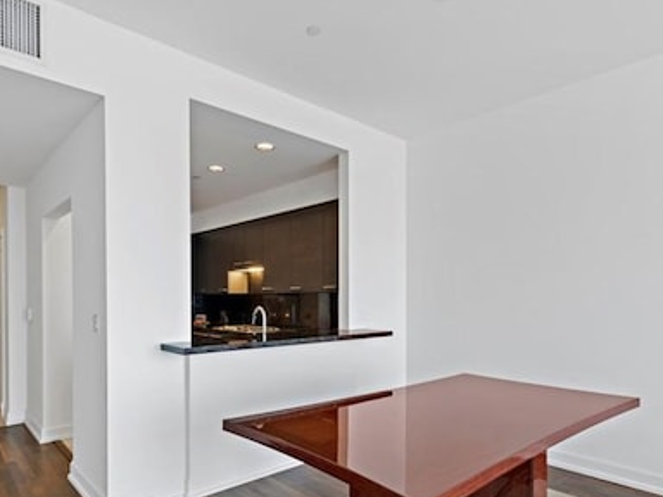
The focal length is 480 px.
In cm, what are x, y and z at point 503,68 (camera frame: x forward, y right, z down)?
(330, 114, -117)

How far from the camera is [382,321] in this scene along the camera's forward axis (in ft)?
14.1

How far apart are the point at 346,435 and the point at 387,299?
268 centimetres

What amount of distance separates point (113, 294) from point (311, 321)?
3.10 m

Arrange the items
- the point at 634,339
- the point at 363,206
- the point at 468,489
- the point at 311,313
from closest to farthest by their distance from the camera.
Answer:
the point at 468,489 → the point at 634,339 → the point at 363,206 → the point at 311,313

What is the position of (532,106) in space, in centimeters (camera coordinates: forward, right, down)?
(371, 151, -105)

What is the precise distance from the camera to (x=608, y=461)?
309cm

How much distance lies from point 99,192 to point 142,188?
0.80 feet

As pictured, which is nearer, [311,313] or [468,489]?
[468,489]

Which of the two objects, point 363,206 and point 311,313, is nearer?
point 363,206

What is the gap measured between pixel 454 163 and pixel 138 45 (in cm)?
258

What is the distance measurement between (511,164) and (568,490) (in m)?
2.36

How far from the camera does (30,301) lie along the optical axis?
4424 millimetres

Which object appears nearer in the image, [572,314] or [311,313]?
[572,314]

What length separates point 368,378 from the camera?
392 cm

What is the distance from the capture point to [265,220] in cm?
581

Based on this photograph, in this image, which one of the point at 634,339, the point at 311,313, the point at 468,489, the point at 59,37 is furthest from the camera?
the point at 311,313

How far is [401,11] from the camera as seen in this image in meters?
2.69

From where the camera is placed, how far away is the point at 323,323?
533cm

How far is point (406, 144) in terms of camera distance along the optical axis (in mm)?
4647

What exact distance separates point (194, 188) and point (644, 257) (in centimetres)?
460

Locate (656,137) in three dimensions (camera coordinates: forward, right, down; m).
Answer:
(3.09, 2.04, -0.68)

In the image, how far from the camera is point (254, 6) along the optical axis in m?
2.62
